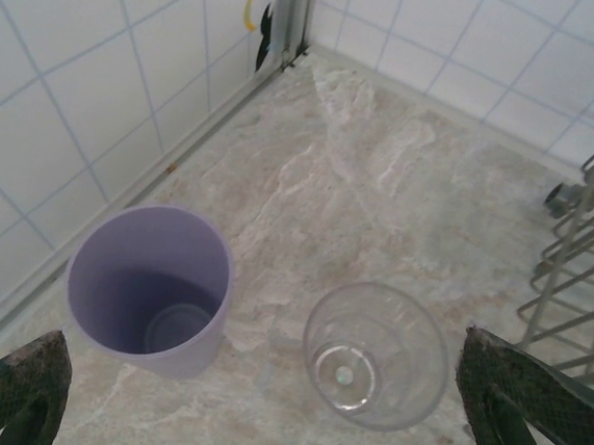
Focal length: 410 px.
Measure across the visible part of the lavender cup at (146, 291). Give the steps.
Actual span ≈ 8.8 cm
Edge pixels: (130, 362), (166, 206)
Span in pixels = √((166 - 130)² + (362 - 206)²) = 160 px
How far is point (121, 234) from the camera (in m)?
0.239
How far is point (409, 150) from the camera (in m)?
0.431
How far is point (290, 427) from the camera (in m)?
0.289
